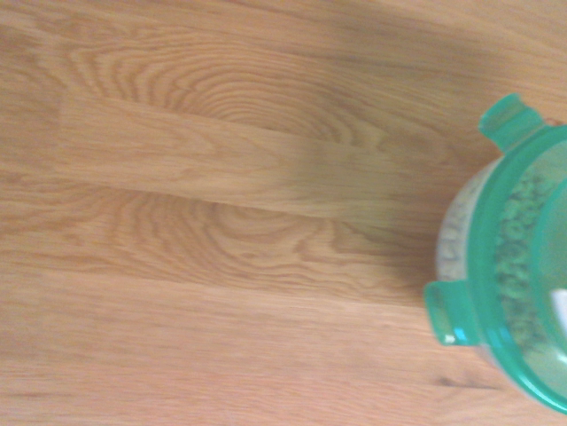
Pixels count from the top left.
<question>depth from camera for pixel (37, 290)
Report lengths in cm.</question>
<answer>27.8 cm</answer>
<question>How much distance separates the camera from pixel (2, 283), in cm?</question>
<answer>27.3 cm</answer>
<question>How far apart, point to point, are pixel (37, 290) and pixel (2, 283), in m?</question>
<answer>0.017 m</answer>
